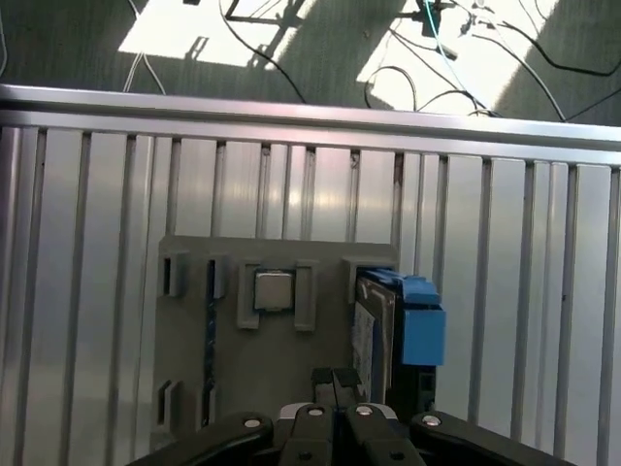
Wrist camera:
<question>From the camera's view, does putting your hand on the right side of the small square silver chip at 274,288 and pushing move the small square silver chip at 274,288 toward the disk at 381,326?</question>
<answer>No</answer>
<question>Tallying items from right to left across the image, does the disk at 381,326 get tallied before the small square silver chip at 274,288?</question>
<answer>Yes</answer>
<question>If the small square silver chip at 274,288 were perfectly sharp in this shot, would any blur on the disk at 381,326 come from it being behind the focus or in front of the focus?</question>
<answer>In front of the focus</answer>
